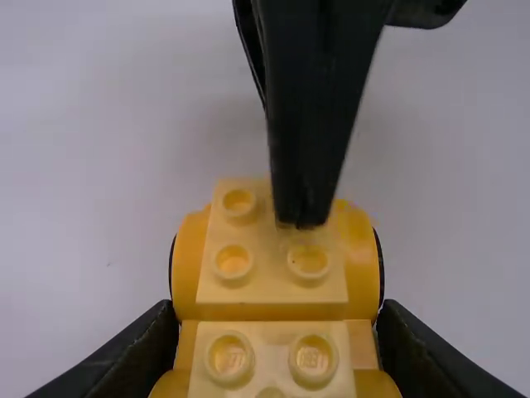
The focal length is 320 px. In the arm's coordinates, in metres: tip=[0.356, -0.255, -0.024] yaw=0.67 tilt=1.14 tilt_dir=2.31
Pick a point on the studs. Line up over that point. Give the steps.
Studs: pixel (233, 262)
Spot straight below the gripper: (273, 319)
Offset right in the picture ≈ -0.006 m
Offset up in the picture ≈ 0.004 m
Picture right, in the arm's axes = (cos(yaw), sin(yaw)) = (cos(0.67), sin(0.67)) = (0.784, 0.621)
Picture up, in the arm's axes = (-sin(yaw), cos(yaw)) = (-0.621, 0.784)
Move = offset right * picture right + offset up * picture up = -0.006 * (0.784, 0.621) + 0.004 * (-0.621, 0.784) = (-0.007, -0.001) m
New position = tip + move = (0.356, -0.255) + (-0.007, -0.001) = (0.349, -0.256) m
Length of the move = sqrt((-0.007)^2 + (-0.001)^2) = 0.007 m
Already lined up (within 0.02 m)? 0.007 < 0.02, so yes
